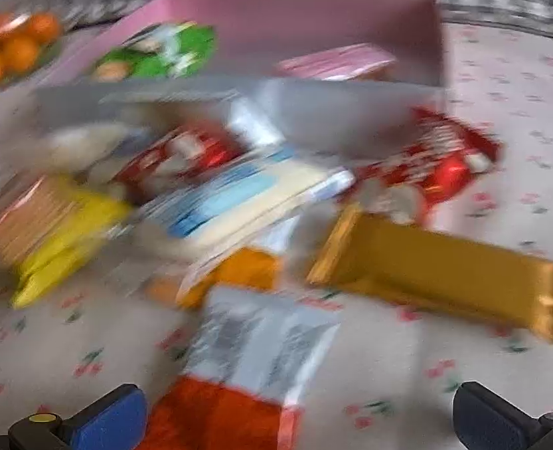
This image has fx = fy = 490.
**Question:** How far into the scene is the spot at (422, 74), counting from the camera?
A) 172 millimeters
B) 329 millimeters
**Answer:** B)

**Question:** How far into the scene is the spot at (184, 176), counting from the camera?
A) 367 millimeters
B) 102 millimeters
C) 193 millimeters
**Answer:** C)

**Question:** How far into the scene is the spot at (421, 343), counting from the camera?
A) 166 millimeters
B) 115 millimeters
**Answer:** A)

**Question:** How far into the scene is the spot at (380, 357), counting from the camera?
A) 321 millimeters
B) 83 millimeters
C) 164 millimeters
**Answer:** C)

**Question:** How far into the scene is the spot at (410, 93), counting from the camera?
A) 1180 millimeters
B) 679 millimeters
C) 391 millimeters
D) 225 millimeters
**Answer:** D)

